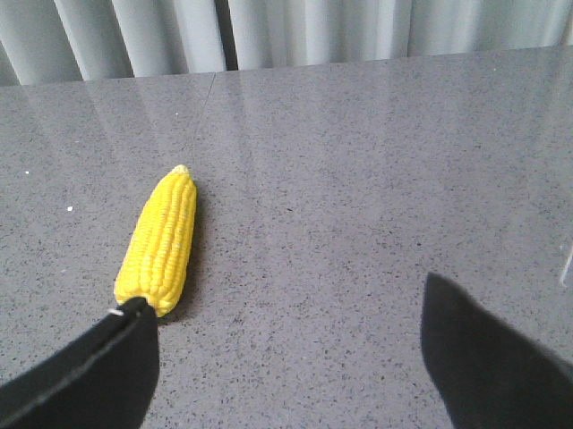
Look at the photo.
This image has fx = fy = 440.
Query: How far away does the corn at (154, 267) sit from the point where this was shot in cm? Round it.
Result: That's 33 centimeters.
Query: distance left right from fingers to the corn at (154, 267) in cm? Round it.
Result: 10 centimeters left, approximately.
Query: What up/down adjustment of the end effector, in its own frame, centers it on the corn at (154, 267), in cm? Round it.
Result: Go 9 centimeters down.
